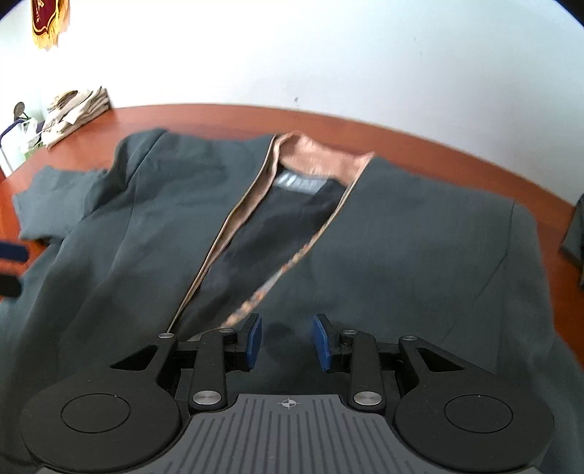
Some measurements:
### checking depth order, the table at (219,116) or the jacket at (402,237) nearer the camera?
jacket

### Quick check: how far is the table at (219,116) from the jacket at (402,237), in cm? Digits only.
42.3

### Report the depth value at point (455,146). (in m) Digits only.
0.337

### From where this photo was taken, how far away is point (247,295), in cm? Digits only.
19.7

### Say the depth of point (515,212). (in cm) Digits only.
12.9

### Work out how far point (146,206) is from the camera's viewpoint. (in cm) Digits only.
26.1

